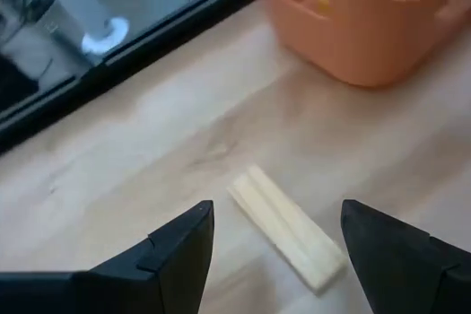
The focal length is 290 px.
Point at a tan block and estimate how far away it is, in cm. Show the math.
Pixel: (288, 228)
Endpoints: (242, 173), (333, 278)
Span in pixels = sqrt((333 - 242)**2 + (278 - 173)**2) = 139 px
Real span ~ 8.0 cm
Depth = focal length * real span / span in pixels = 290 * 8.0 / 139 = 16.7 cm
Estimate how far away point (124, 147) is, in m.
0.224
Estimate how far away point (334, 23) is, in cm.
16.1
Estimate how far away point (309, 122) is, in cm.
20.3
